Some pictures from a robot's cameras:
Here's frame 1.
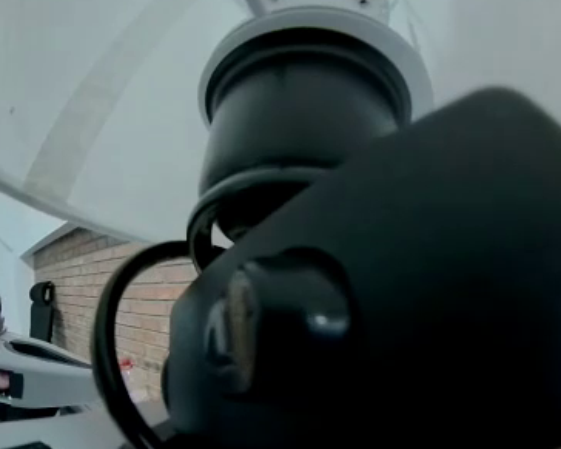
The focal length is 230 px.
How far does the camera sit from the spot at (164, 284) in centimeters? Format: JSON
{"answer_cm": 73.9}

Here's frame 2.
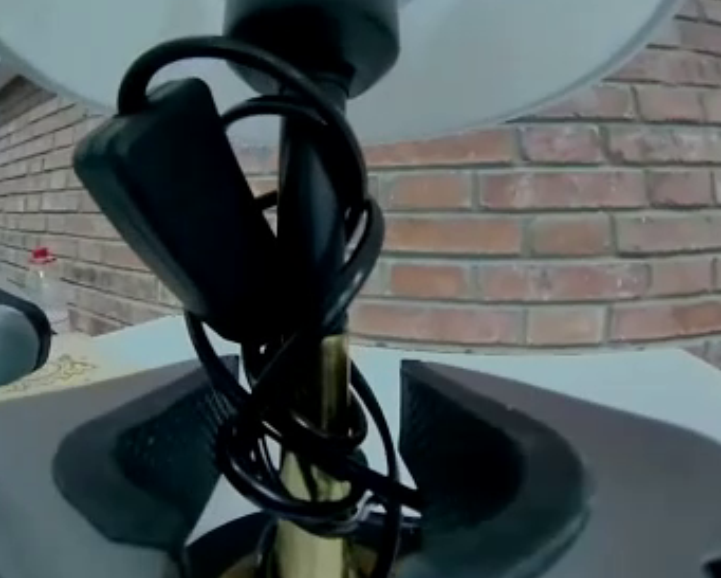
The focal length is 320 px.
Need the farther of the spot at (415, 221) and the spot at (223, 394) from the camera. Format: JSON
{"answer": "spot at (415, 221)"}

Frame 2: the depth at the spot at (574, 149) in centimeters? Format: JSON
{"answer_cm": 35.4}

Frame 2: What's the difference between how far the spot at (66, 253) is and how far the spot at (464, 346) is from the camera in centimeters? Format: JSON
{"answer_cm": 18.3}

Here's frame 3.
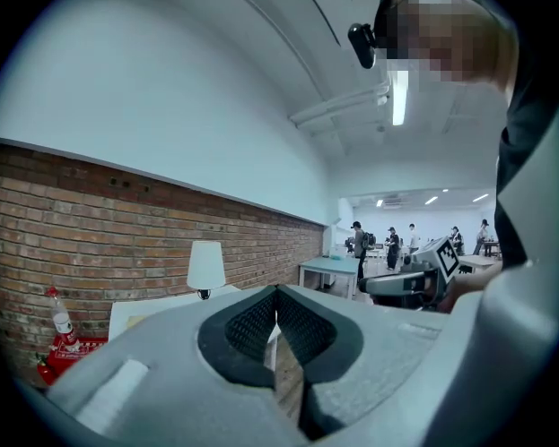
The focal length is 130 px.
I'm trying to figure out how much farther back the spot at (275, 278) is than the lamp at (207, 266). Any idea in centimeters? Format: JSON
{"answer_cm": 103.2}

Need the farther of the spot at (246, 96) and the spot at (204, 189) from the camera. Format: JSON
{"answer": "spot at (246, 96)"}

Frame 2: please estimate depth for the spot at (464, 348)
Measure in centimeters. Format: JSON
{"answer_cm": 43.4}

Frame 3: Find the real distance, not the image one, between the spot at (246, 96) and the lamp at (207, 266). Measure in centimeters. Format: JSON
{"answer_cm": 143.8}

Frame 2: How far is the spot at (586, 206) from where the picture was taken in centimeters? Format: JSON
{"answer_cm": 36.5}

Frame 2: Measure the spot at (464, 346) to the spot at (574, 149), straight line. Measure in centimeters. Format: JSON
{"answer_cm": 29.7}

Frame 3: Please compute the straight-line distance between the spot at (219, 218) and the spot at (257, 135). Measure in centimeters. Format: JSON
{"answer_cm": 82.3}

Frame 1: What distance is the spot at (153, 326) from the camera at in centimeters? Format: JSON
{"answer_cm": 74.3}

